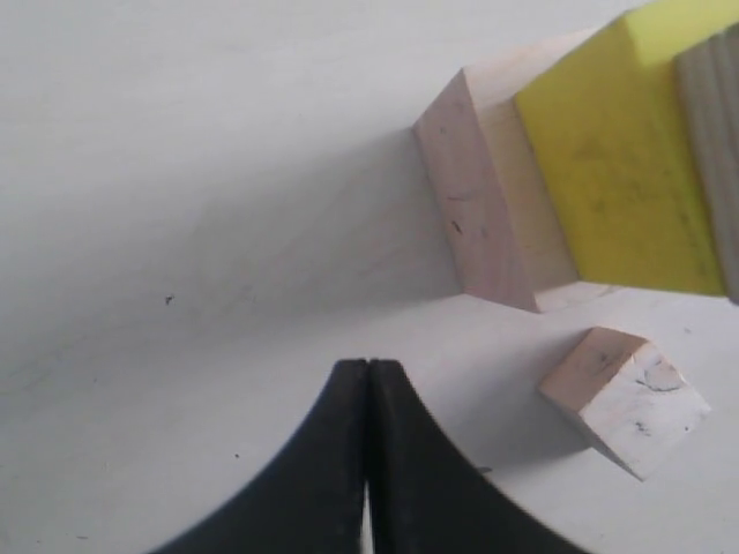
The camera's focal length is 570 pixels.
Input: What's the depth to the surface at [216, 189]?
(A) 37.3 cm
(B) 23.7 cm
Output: (B) 23.7 cm
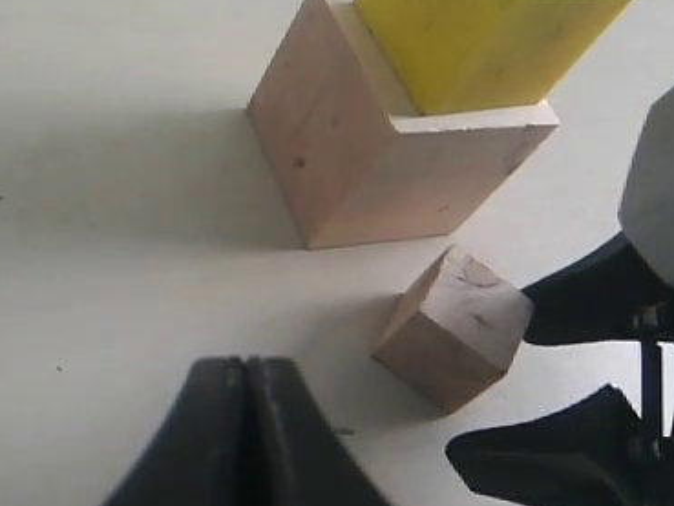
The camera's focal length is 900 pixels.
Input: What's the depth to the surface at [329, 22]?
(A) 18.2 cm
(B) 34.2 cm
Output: (B) 34.2 cm
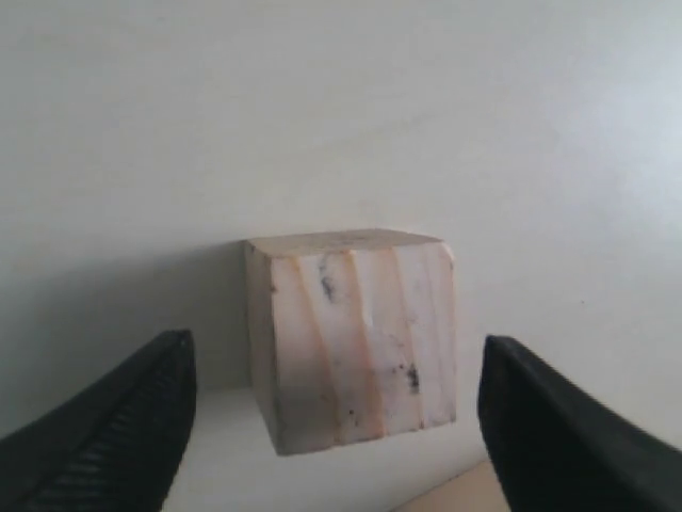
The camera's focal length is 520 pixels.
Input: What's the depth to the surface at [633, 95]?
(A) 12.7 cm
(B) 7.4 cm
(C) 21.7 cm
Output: (C) 21.7 cm
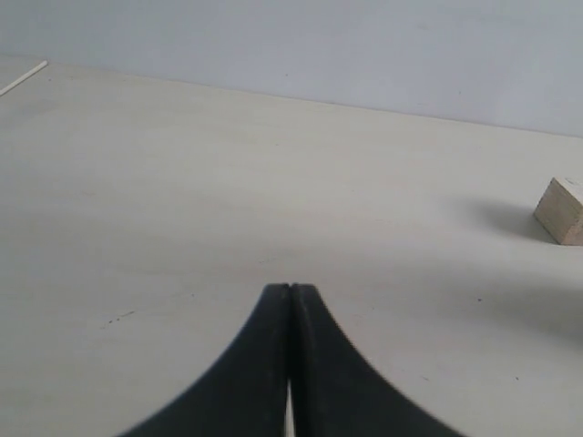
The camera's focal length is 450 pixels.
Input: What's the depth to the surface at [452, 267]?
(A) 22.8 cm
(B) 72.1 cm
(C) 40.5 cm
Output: (C) 40.5 cm
